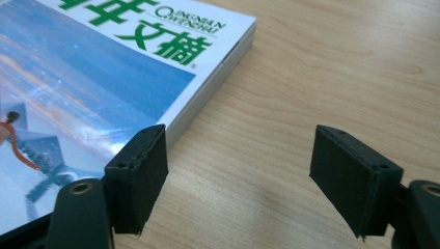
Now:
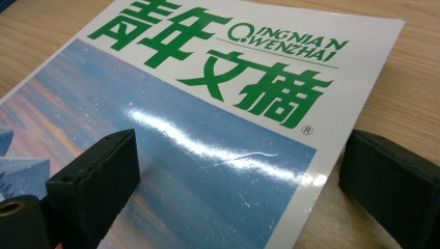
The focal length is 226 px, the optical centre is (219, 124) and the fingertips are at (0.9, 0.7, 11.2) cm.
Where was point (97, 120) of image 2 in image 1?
[45, 54]
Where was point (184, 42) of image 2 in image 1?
[121, 12]
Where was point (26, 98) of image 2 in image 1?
out of view
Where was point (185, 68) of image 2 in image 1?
[121, 29]
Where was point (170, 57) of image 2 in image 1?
[110, 20]
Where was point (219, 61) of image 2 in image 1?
[146, 27]
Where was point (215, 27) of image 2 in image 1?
[146, 6]
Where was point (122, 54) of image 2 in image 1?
[70, 13]
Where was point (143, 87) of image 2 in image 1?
[87, 37]
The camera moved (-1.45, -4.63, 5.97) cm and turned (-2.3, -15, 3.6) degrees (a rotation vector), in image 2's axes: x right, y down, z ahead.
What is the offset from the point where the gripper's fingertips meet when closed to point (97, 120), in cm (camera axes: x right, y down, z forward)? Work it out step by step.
In image 1: (45, 54)
Lens distortion: small
Without the rotation = (45, 54) rotated by (2.3, 15, -3.6) degrees = (120, 63)
Disparity in y = 63 - 120 = -57 px
Pixels from centre = 63 - 124 = -61 px
Depth = (focal length * move down - pixels from centre * move ahead) / disparity = (226 * (-4.63) - (-61) * 5.97) / (-57) = (-1046.38 - (-364.17)) / (-57) = -682.21 / (-57) = 12.0 cm
Right of the camera = (x - centre x) * depth / focal length = (97 - 219) * 12.0 / 226 = -6.5 cm
Down from the camera = (y - centre y) * depth / focal length = (120 - 124) * 12.0 / 226 = -0.2 cm
Offset = (right, down, depth) - fingertips = (-6.5, -0.2, 12.0) - (0.9, 0.7, 11.2) = (-7.4, -0.9, 0.8) cm
If I closed now, would that point be between the fingertips? no
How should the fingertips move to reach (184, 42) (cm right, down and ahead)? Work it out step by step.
In image 1: (121, 12)
Lens distortion: small
Without the rotation = (121, 12) rotated by (2.3, 15, -3.6) degrees = (178, 14)
Disparity in y = 14 - 42 = -28 px
Pixels from centre = 14 - 124 = -110 px
Depth = (focal length * move down - pixels from centre * move ahead) / disparity = (226 * (-4.63) - (-110) * 5.97) / (-28) = (-1046.38 - (-656.7)) / (-28) = -389.68 / (-28) = 13.9 cm
Right of the camera = (x - centre x) * depth / focal length = (184 - 219) * 13.9 / 226 = -2.2 cm
Down from the camera = (y - centre y) * depth / focal length = (42 - 124) * 13.9 / 226 = -5.0 cm
Offset = (right, down, depth) - fingertips = (-2.2, -5.0, 13.9) - (0.9, 0.7, 11.2) = (-3.1, -5.7, 2.7) cm
If I closed now, would that point be between the fingertips? no
